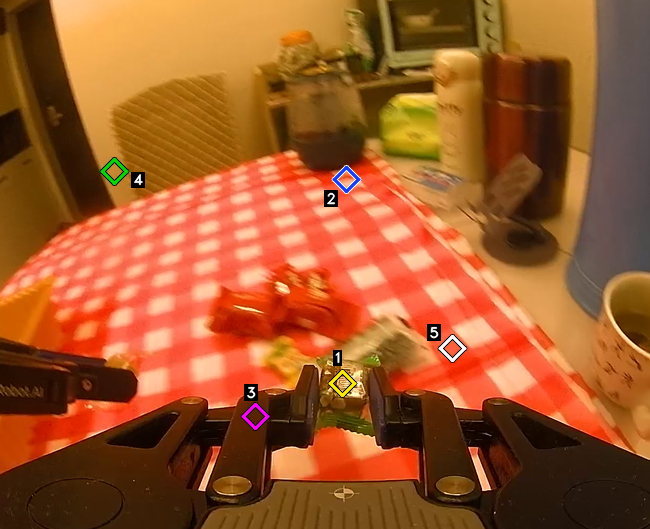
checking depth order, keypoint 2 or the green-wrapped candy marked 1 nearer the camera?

the green-wrapped candy marked 1

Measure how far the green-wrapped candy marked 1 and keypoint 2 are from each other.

0.48 metres

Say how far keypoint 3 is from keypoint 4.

1.65 metres

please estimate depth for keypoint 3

0.08 metres

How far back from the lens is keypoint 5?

0.28 metres

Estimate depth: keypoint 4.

1.41 metres

